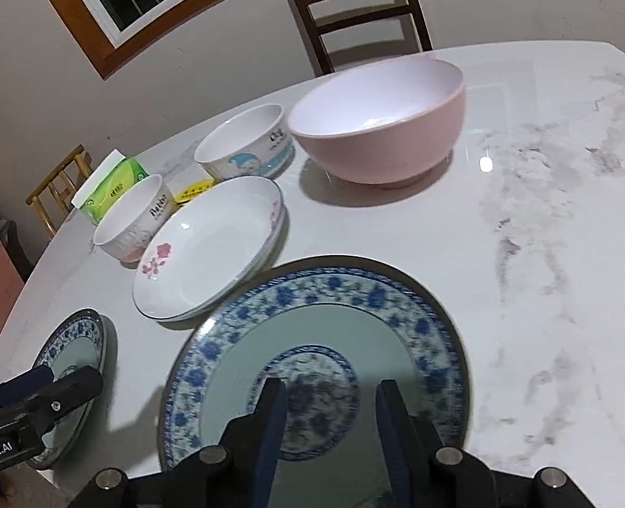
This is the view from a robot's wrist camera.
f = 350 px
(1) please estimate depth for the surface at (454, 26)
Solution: I'd say 90.6 centimeters.
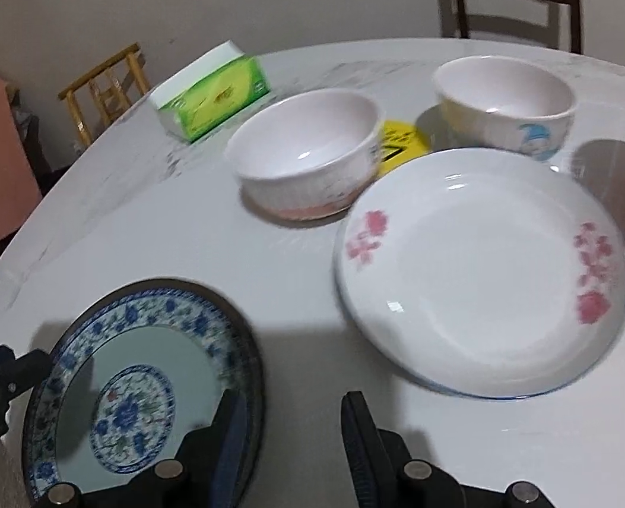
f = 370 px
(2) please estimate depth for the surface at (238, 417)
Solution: I'd say 9.6 centimeters.
